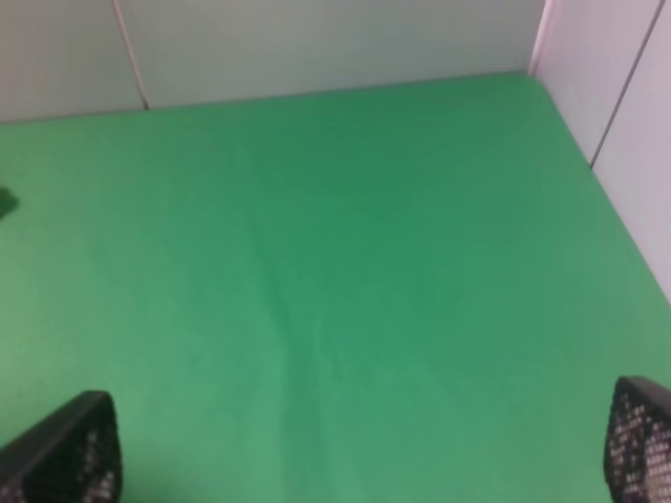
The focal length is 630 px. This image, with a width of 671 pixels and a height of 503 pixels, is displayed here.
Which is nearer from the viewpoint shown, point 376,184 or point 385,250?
point 385,250

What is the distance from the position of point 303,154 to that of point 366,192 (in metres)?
0.08

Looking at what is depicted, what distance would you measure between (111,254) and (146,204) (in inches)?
2.31

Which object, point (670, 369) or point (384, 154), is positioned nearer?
point (670, 369)

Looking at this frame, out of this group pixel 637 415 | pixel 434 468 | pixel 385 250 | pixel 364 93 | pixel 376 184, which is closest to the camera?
pixel 637 415

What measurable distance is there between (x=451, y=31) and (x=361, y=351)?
360mm

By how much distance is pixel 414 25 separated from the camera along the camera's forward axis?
2.047ft

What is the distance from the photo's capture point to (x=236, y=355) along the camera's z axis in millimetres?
451

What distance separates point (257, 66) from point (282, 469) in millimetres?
395

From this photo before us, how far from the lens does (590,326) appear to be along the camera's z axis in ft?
1.53

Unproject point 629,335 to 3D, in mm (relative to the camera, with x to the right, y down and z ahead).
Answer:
(213, 57, 459)

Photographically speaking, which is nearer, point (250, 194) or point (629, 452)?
point (629, 452)

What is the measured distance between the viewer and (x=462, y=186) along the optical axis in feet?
1.85

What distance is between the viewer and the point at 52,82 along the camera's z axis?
594 millimetres

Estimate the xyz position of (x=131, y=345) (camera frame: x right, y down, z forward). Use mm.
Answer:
(-145, 64, 457)

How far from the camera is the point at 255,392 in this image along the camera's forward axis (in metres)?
0.43

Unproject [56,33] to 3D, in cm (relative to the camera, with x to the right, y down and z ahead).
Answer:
(-24.6, -19.9, 56.8)

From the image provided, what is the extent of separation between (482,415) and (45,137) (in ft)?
1.53

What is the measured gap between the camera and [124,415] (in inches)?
16.60

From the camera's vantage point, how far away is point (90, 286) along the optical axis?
19.33 inches

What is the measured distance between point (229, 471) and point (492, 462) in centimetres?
16.5

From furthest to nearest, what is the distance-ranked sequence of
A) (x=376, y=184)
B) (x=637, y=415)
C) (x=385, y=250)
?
(x=376, y=184) → (x=385, y=250) → (x=637, y=415)

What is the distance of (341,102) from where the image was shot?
647mm
